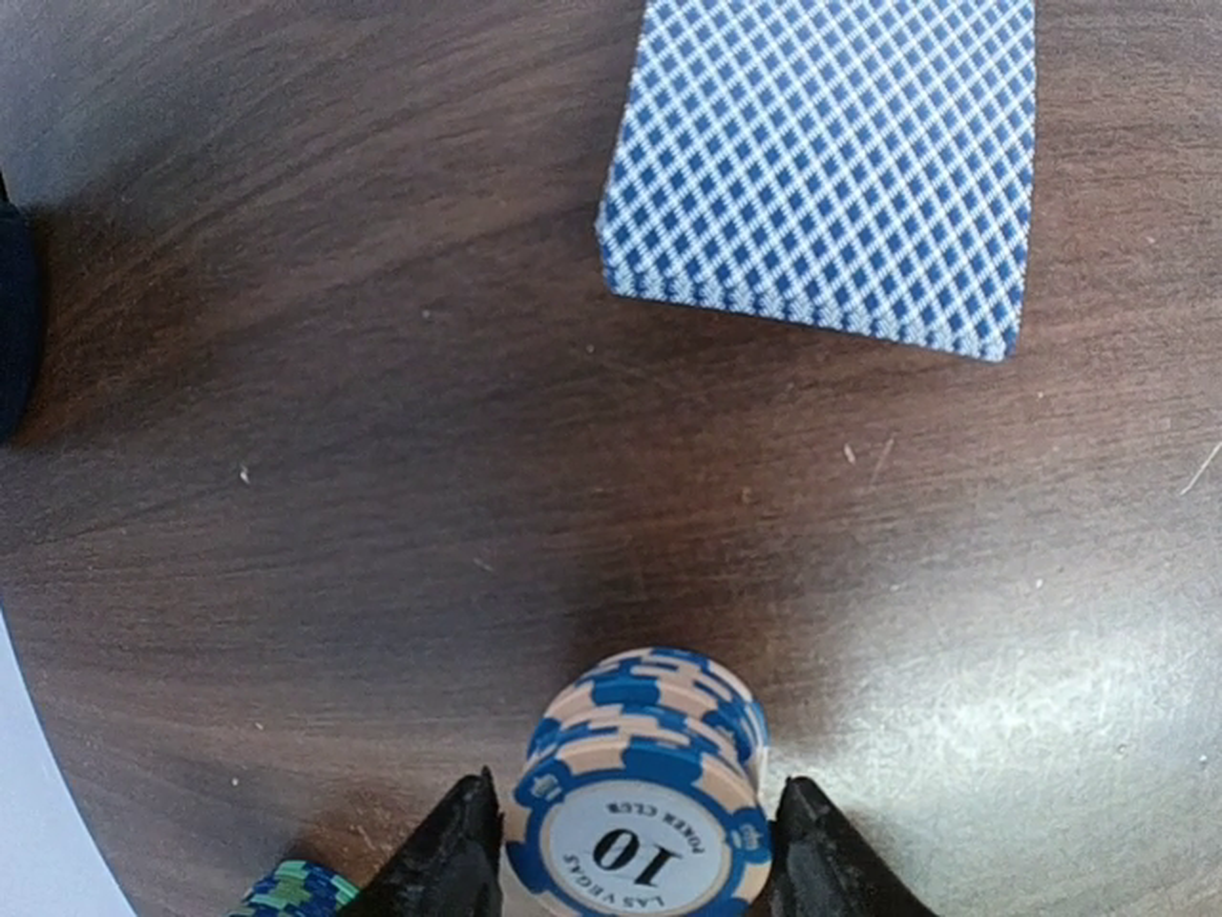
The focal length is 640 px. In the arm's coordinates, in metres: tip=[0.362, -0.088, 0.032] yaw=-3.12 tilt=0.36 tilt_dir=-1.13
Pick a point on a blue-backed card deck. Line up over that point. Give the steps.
Blue-backed card deck: at (821, 172)
Going straight down, the gripper lands at: (634, 810)
Offset right in the image ≈ 0.027 m
Offset up in the image ≈ 0.096 m
Image right, in the arm's axes = (cos(yaw), sin(yaw)) = (cos(-3.12), sin(-3.12)) = (-1.000, -0.022)
Image up, in the arm's axes = (-sin(yaw), cos(yaw)) = (0.022, -1.000)
Move = offset right × image right + offset up × image up = 0.027 × (-1.000, -0.022) + 0.096 × (0.022, -1.000) = (-0.025, -0.097) m
Goal = tip + move = (0.362, -0.088) + (-0.025, -0.097) = (0.337, -0.185) m
Distance to move = √((-0.025)² + (-0.097)²) = 0.100 m
Lined up before moving (within 0.02 m)? 0.100 ≥ 0.02, so no
